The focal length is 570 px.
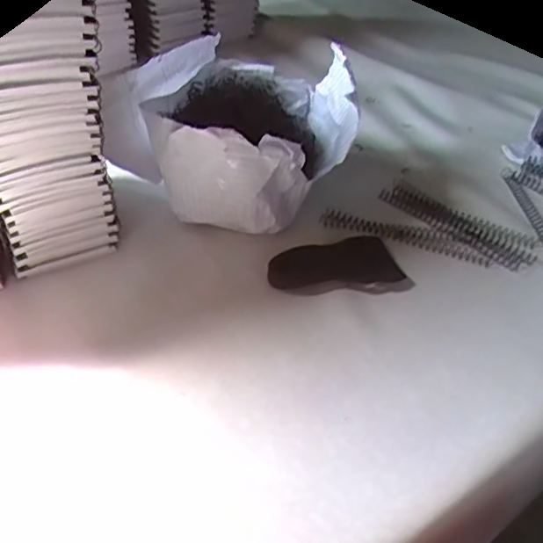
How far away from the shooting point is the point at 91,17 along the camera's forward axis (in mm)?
387

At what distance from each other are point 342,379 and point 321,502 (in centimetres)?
9.9

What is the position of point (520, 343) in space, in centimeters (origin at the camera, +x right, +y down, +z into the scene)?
(21.0, 6.0, 47.9)

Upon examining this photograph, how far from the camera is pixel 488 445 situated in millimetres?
401

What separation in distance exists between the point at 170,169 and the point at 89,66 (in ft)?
0.446

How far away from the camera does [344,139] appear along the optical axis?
0.546 meters

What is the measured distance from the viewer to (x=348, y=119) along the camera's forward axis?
1.808 feet

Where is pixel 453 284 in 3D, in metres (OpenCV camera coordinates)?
(0.166, 0.012, 0.518)

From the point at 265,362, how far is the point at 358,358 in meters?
0.073

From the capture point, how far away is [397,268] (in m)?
0.528

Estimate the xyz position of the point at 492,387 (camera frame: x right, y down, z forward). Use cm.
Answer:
(17.1, 8.9, 44.0)

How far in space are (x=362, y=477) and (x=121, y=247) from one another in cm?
29.3

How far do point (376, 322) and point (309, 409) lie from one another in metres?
0.101

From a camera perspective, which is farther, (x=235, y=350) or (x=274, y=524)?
(x=235, y=350)

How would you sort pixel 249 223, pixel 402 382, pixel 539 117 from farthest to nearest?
1. pixel 539 117
2. pixel 249 223
3. pixel 402 382

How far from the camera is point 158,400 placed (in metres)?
0.409

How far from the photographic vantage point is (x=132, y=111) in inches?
21.36

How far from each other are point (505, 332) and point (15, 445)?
39.4 centimetres

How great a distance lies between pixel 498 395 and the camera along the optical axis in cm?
43.4

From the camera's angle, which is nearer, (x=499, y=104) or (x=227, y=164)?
(x=227, y=164)

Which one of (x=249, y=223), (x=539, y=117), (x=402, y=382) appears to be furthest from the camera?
(x=539, y=117)

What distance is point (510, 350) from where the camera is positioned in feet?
1.543
